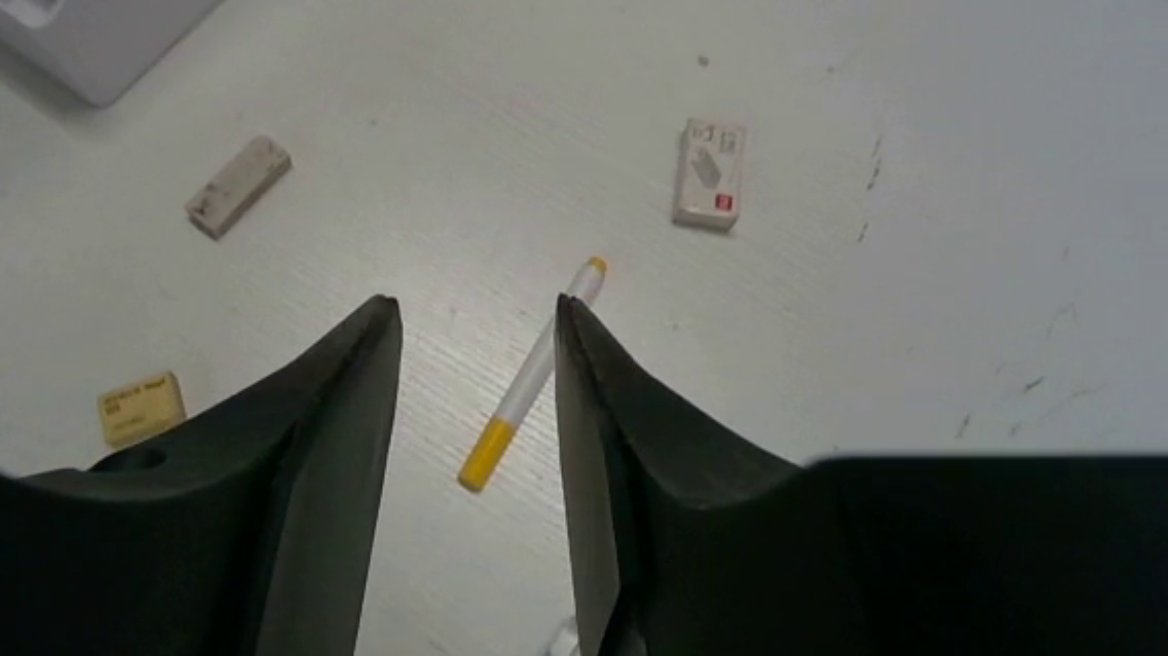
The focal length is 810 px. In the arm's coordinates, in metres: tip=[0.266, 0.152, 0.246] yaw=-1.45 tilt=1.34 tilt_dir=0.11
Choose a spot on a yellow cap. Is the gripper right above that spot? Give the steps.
Yellow cap: at (484, 455)
Where the gripper would land: (470, 492)
Offset right in the picture ≈ 0.007 m
Offset up in the picture ≈ 0.015 m
Picture right, in the arm's axes = (cos(yaw), sin(yaw)) = (cos(-1.45), sin(-1.45)) = (0.121, -0.993)
Picture up, in the arm's axes = (-sin(yaw), cos(yaw)) = (0.993, 0.121)
Move = offset right × picture right + offset up × picture up = 0.007 × (0.121, -0.993) + 0.015 × (0.993, 0.121) = (0.016, -0.005) m
Target = tip + move = (0.266, 0.152) + (0.016, -0.005) = (0.282, 0.147) m
Distance to move = √(0.016² + (-0.005)²) = 0.017 m
Lined up (within 0.02 m)? 0.017 < 0.02, so yes
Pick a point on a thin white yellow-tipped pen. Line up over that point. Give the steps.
Thin white yellow-tipped pen: at (539, 362)
Where the gripper would land: (470, 492)
Offset right in the picture ≈ 0.031 m
Offset up in the picture ≈ 0.059 m
Picture right, in the arm's axes = (cos(yaw), sin(yaw)) = (cos(-1.45), sin(-1.45)) = (0.121, -0.993)
Picture up, in the arm's axes = (-sin(yaw), cos(yaw)) = (0.993, 0.121)
Move = offset right × picture right + offset up × picture up = 0.031 × (0.121, -0.993) + 0.059 × (0.993, 0.121) = (0.062, -0.024) m
Target = tip + move = (0.266, 0.152) + (0.062, -0.024) = (0.328, 0.128) m
Distance to move = √(0.062² + (-0.024)²) = 0.066 m
Lined up before moving (within 0.02 m)? 0.066 ≥ 0.02, so no
